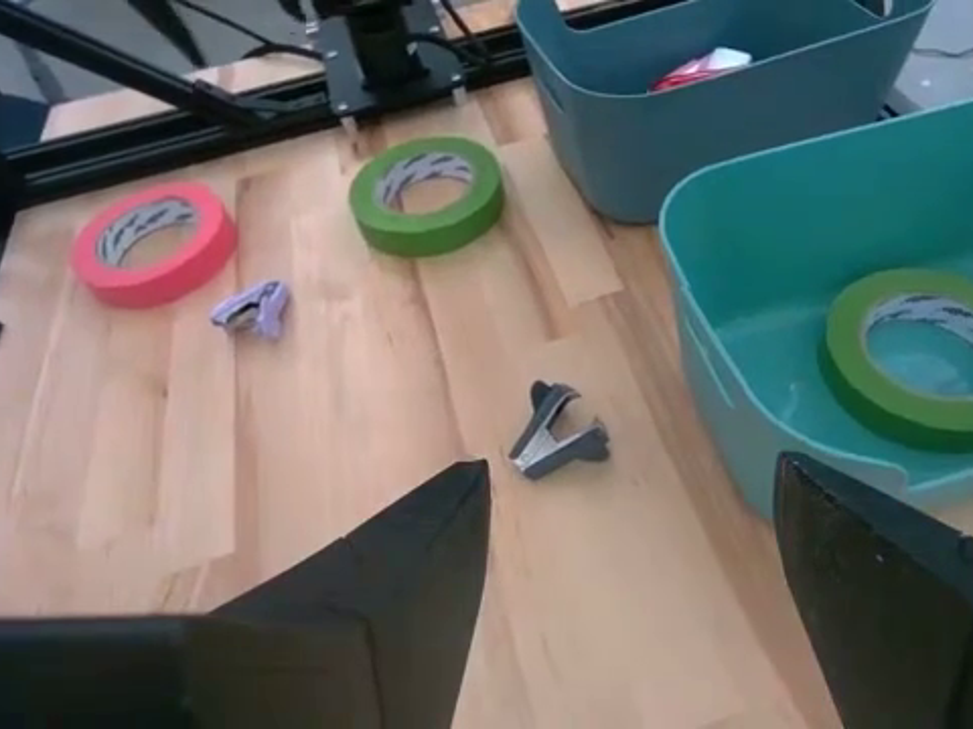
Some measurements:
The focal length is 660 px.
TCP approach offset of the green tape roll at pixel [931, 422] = 22 centimetres
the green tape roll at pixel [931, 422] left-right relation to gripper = right
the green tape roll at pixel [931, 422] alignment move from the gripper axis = right: 18 centimetres and down: 9 centimetres
